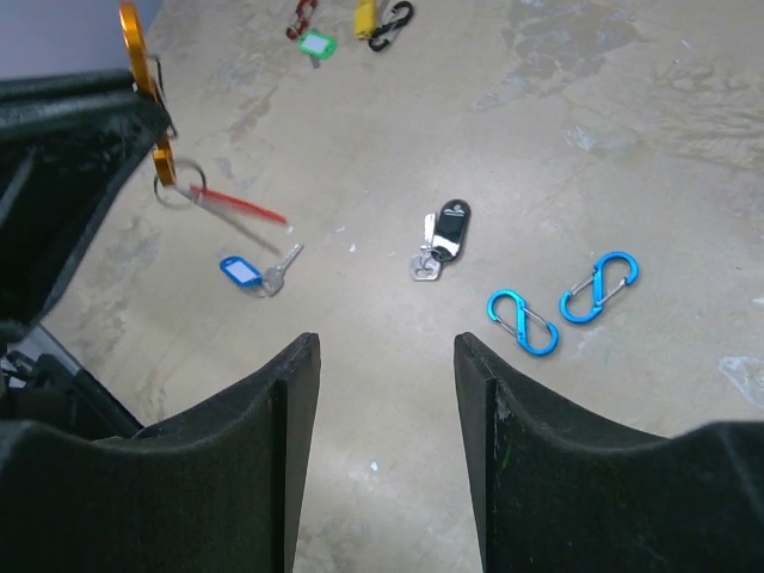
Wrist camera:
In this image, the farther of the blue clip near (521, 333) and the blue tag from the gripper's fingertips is the blue tag.
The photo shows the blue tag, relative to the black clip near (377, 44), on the left.
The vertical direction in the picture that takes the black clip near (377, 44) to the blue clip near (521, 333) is down.
